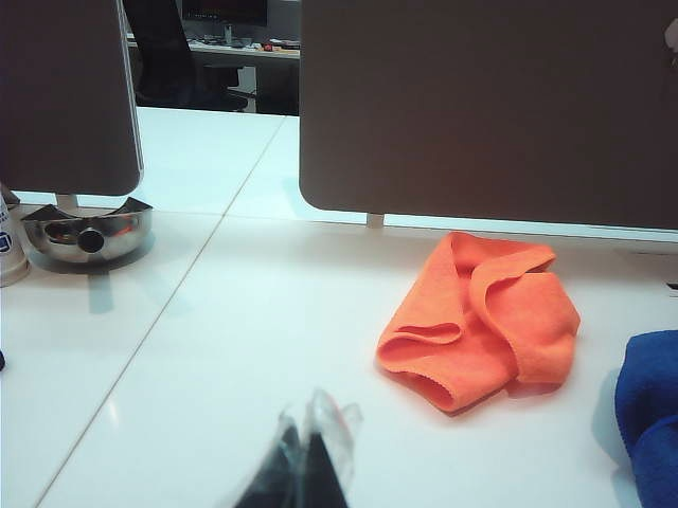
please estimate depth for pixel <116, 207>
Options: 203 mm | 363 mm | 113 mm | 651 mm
651 mm
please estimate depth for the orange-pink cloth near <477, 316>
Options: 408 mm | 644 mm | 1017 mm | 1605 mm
408 mm
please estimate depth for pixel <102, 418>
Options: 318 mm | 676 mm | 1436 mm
318 mm
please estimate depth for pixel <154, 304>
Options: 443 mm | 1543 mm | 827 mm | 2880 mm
443 mm
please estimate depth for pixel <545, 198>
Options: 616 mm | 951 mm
616 mm
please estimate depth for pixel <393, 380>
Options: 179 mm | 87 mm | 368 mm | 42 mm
368 mm
